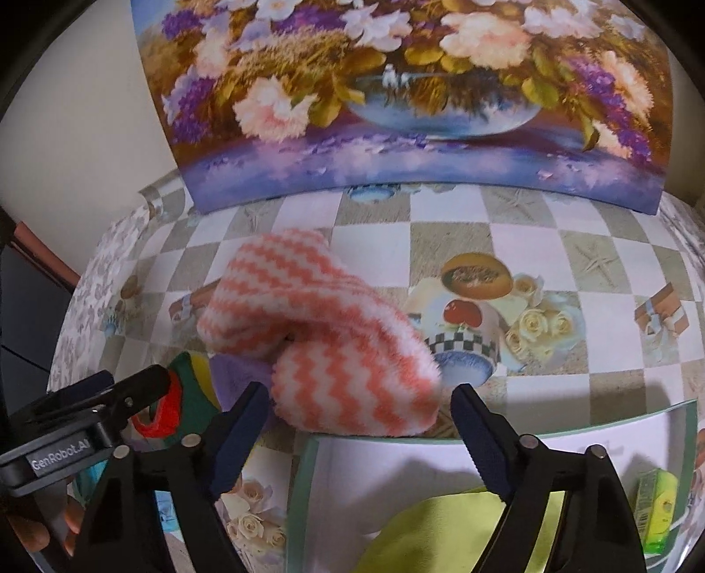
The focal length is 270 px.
Roughly how far is point (569, 318) from point (157, 189) in the actual scene? (in cm)
About 55.8 centimetres.
Say the depth of point (156, 421). (in cm)
About 13.9 centimetres.
What's the distance to point (569, 318) from the camera position? (in cm)
About 14.9 centimetres.
For this image, is the camera closer to point (254, 355) or not, when compared with point (157, 189)? True or false?
True.
Point (571, 357) from point (479, 251), distance? (in cm)
About 10.5 centimetres.
